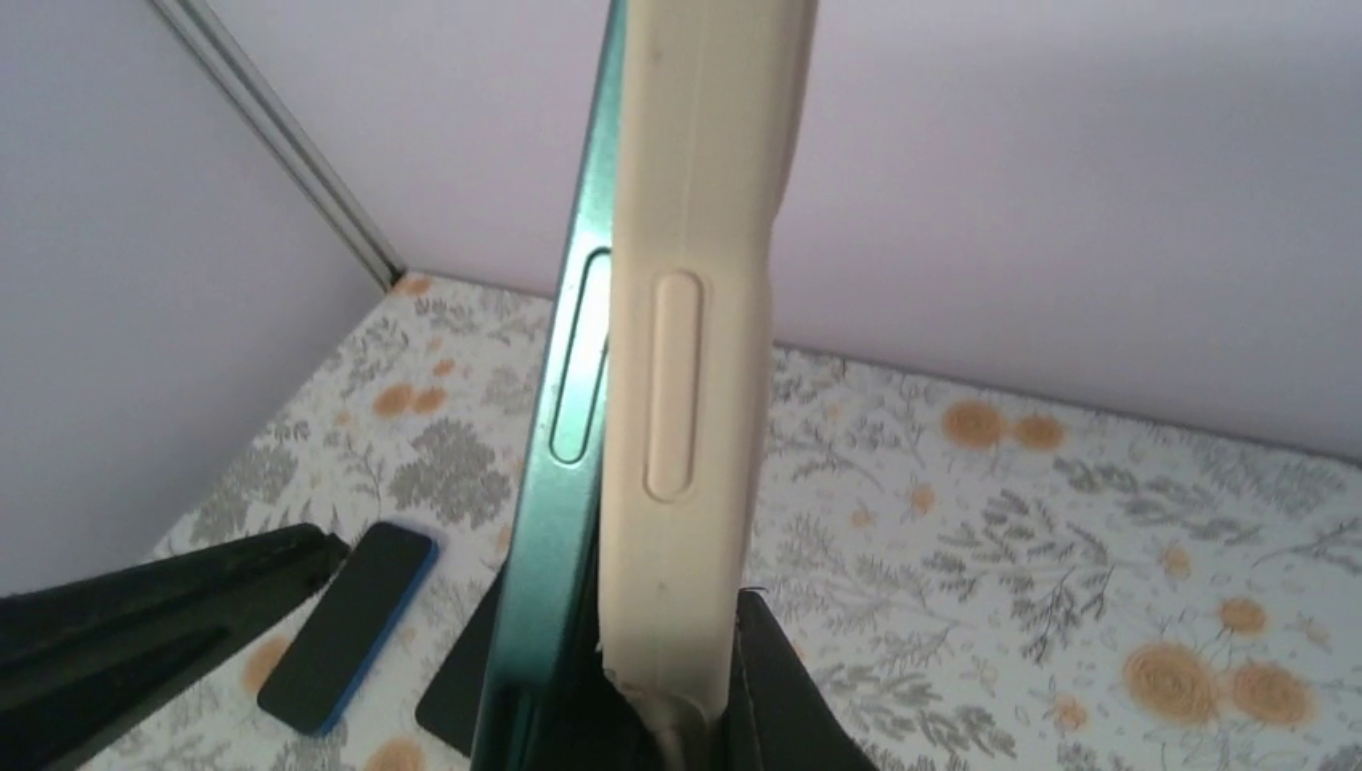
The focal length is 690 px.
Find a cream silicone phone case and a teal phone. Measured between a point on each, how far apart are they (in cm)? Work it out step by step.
Cream silicone phone case: at (717, 52), depth ≈ 4.6 cm
Teal phone: at (542, 635), depth ≈ 6.0 cm
Gap across the image ≈ 4.7 cm
Depth gap = 6.0 - 4.6 = 1.4 cm
Straight-line distance = √(gap across the image² + depth gap²) = √(4.7² + 1.4²) = 4.9 cm
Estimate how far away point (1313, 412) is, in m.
0.380
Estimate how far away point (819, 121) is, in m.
0.378
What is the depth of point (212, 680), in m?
0.498
